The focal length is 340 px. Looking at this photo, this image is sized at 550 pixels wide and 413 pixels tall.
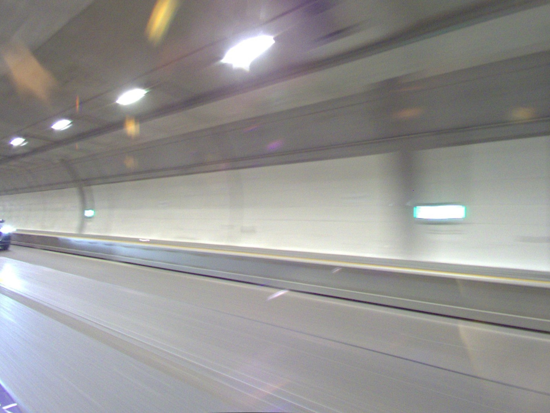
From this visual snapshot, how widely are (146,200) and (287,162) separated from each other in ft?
29.1

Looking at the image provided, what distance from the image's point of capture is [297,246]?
38.4 ft

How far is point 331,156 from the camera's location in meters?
11.0

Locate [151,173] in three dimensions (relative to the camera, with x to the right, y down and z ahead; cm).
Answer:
(-607, -157, 1649)

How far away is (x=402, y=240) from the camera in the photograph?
981 cm

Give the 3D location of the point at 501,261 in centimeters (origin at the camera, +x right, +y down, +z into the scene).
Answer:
(529, 124, 842)

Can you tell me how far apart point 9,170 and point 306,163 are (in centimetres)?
2553

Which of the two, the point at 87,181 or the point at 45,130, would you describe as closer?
the point at 45,130

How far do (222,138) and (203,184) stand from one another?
8.32ft

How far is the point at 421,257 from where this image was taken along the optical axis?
9404mm

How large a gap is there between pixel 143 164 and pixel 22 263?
25.7 feet

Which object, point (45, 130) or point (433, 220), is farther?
point (45, 130)

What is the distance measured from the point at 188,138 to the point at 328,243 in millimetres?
7078

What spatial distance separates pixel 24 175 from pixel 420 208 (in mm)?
28090

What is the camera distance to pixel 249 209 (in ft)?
43.5

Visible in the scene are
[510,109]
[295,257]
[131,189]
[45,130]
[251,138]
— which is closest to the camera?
[510,109]

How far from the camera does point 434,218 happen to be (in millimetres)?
9475

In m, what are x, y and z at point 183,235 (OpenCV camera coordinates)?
(-4.15, 1.26, 15.33)

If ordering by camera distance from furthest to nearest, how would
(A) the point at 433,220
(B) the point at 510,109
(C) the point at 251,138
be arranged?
(C) the point at 251,138, (A) the point at 433,220, (B) the point at 510,109

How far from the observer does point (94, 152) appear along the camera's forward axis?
18043 millimetres

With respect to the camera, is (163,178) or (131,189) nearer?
(163,178)

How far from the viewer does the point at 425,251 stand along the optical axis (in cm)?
943

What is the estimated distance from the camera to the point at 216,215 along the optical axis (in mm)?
14342
